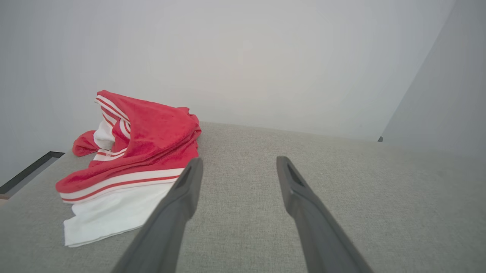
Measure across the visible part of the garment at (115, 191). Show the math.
Real size ≈ 20.8 cm
Edge pixels: (91, 242), (157, 103)
Size in the image = √((157 − 91)² + (242 − 103)²) = 154 px
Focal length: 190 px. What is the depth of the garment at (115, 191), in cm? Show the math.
Depth = focal length × real size / size in the image = 190 × 20.8 / 154 = 25.7 cm
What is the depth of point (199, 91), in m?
0.64
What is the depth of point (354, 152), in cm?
38.3
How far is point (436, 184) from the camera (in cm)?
31.6
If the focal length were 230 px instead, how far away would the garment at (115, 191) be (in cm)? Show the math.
Depth = focal length × real size / size in the image = 230 × 20.8 / 154 = 31.1 cm
